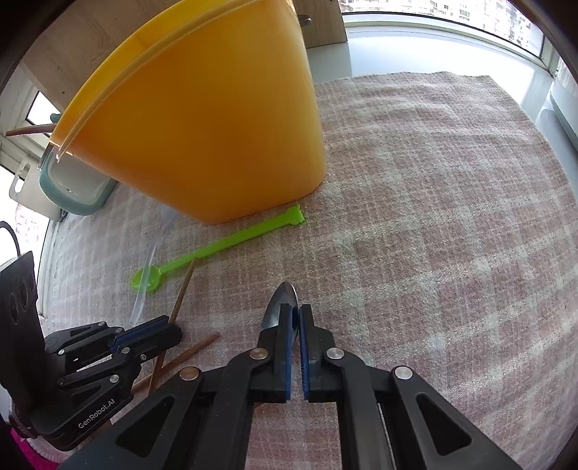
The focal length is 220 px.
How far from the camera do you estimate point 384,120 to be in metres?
0.162

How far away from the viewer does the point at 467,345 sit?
99 millimetres

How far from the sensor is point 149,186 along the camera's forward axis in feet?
0.337

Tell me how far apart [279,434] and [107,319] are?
23.1cm

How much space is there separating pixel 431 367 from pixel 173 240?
0.228 m

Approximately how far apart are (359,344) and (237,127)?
5.22 inches

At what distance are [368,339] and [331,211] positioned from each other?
8.9 centimetres

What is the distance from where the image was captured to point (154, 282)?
0.174 m

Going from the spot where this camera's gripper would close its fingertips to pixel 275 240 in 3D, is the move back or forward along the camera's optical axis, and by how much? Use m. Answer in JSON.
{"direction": "forward", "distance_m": 0.027}

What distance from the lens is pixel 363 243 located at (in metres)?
0.138

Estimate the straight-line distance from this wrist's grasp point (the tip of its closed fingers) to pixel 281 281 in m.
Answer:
0.025

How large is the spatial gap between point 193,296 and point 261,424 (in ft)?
0.367

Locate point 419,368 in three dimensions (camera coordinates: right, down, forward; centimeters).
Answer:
(7.8, 7.1, 10.6)

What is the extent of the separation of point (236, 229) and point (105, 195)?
281mm

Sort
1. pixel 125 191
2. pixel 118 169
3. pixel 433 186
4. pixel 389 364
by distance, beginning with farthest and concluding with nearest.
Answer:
1. pixel 125 191
2. pixel 433 186
3. pixel 389 364
4. pixel 118 169

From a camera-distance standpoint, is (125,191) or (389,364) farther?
(125,191)

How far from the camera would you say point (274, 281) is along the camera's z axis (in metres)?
0.148

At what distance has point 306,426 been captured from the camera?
0.113 metres

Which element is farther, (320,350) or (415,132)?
(415,132)

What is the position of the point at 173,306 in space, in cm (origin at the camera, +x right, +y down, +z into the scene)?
(-10.0, 4.7, 16.6)

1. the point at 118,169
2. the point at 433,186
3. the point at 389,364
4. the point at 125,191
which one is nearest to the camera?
the point at 118,169

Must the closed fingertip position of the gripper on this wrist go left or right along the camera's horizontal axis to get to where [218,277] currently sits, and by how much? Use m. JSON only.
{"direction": "left", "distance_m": 0.056}

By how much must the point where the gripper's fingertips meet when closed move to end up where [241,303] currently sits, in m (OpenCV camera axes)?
(-0.036, 0.000, 0.021)

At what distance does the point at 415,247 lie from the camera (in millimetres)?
128

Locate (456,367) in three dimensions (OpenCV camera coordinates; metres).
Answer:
(0.105, 0.073, 0.097)

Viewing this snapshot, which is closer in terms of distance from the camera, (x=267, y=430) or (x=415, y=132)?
(x=267, y=430)

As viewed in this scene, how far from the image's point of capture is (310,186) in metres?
0.149
